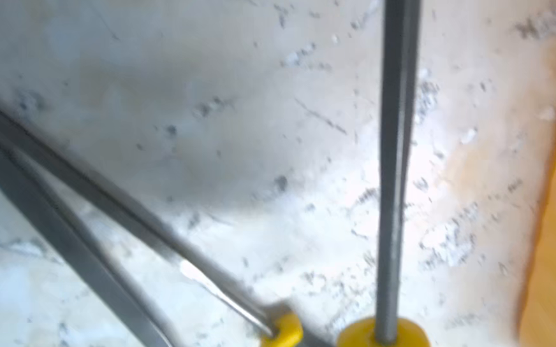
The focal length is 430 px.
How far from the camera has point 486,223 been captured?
15.4 centimetres

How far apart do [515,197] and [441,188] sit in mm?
35

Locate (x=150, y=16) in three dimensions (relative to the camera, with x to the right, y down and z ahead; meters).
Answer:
(-0.029, -0.035, 0.116)

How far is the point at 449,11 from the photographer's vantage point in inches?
4.89

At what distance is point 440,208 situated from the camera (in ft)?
0.486

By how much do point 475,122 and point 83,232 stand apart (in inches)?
4.85

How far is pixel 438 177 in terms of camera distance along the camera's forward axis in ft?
0.471

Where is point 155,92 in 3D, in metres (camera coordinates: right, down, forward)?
(-0.029, -0.019, 0.122)

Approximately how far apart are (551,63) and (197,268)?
0.136 m

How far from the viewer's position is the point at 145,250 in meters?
0.137

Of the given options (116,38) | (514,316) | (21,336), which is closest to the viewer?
(116,38)

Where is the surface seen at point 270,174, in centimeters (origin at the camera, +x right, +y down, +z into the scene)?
(-0.1, 0.0, 13.4)

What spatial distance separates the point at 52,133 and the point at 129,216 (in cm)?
2.6

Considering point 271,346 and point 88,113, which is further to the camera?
point 271,346

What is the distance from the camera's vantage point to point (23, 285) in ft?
0.445

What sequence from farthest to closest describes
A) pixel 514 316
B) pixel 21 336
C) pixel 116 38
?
pixel 514 316
pixel 21 336
pixel 116 38

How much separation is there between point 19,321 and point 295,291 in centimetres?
7.7

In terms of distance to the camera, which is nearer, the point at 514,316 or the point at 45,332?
the point at 45,332

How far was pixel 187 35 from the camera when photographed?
119 millimetres

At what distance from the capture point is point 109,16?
0.379ft

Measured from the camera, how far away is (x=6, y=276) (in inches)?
5.27

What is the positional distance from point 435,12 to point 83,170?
0.105 meters
